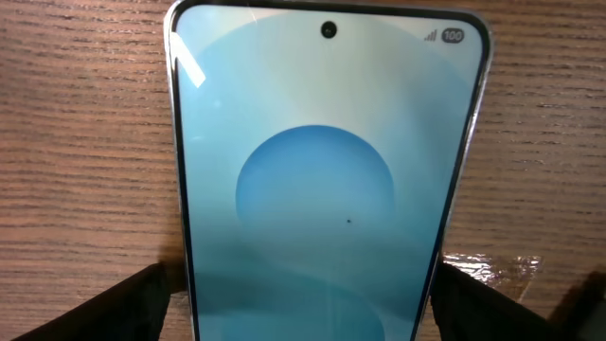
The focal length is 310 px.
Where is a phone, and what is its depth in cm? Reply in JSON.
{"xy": [327, 90], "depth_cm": 6.9}
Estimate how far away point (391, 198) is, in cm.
7.8
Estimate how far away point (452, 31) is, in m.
0.066
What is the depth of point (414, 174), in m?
0.076
